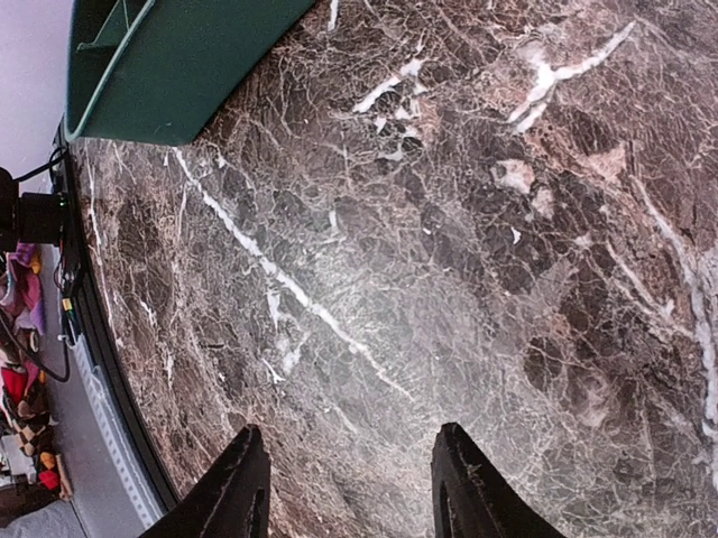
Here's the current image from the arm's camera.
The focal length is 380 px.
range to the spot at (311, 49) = 18 cm
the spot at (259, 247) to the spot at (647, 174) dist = 18 cm
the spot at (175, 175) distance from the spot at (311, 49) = 13 cm
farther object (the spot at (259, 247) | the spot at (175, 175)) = the spot at (175, 175)
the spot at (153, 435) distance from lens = 28 cm
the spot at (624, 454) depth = 11 cm
